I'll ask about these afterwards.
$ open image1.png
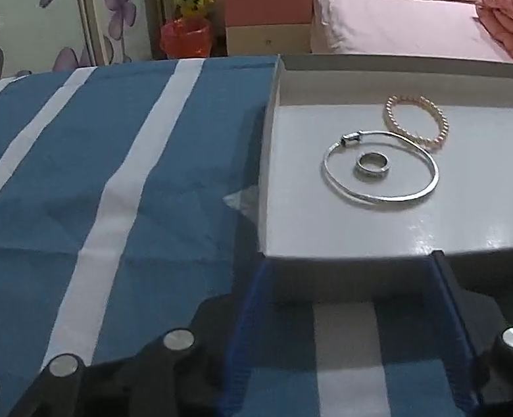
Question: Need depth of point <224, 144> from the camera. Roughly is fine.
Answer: Roughly 279 millimeters.

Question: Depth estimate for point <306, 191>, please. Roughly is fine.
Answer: Roughly 236 millimeters.

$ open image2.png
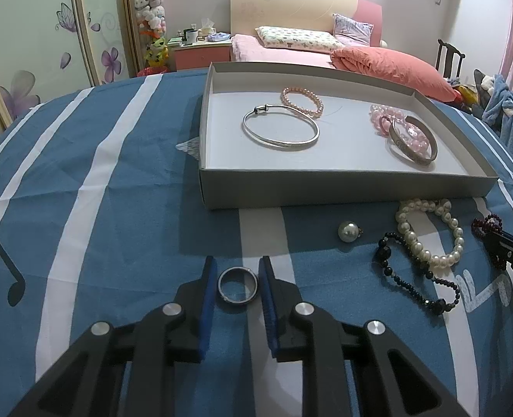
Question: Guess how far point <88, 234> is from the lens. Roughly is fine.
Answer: Roughly 130 millimeters.

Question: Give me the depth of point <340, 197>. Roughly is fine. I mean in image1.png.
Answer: Roughly 229 millimeters.

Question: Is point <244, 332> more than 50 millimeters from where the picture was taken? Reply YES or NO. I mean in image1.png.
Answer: YES.

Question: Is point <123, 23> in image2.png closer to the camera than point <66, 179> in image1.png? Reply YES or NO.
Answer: NO.

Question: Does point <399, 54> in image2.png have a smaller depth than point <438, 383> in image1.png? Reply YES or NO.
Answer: NO.

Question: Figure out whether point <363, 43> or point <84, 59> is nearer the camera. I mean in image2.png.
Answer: Point <84, 59>.

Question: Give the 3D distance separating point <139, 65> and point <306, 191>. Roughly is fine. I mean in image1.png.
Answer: Roughly 264 millimeters.

